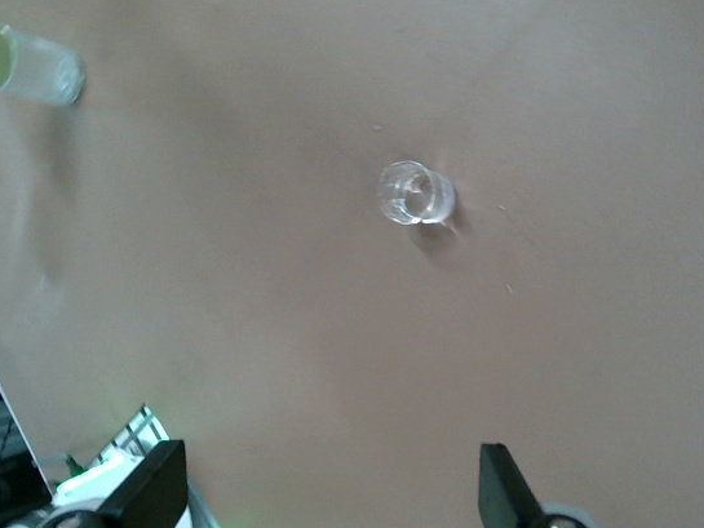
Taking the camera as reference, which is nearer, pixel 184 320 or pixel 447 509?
pixel 447 509

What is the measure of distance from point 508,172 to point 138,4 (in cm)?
49.0

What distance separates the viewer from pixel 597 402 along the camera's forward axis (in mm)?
378

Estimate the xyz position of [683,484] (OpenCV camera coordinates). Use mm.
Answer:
(244, 162, 352)

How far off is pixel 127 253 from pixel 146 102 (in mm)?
186

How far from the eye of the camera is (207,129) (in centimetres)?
56.0

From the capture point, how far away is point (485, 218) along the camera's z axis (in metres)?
0.41

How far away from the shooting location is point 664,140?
34.9cm

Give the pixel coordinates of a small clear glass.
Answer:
(417, 192)

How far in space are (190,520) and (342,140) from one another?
1.588 feet

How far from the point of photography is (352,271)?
47.9 cm

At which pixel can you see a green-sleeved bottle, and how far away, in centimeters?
(25, 66), 60.2 centimeters

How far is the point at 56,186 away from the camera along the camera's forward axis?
70.0cm

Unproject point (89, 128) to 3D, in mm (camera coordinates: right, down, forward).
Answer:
(-339, -176, 659)

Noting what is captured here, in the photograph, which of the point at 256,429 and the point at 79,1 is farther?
the point at 79,1

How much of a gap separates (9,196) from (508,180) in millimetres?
726

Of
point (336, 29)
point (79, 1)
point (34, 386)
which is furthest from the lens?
point (34, 386)

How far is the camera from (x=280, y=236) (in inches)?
20.39

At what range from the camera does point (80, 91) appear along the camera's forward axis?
2.176 ft
